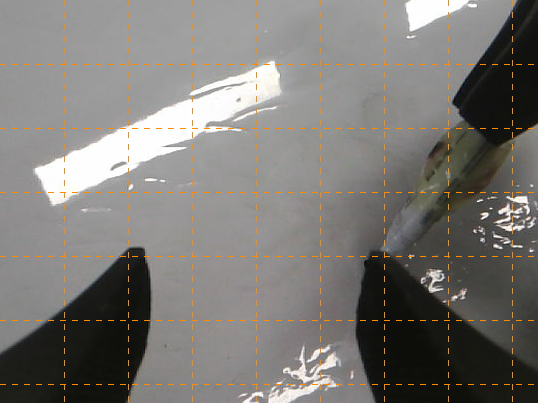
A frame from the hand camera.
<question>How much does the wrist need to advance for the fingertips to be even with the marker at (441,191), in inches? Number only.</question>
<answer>4.0</answer>
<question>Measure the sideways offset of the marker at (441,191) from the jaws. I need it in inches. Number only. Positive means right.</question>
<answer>3.2</answer>
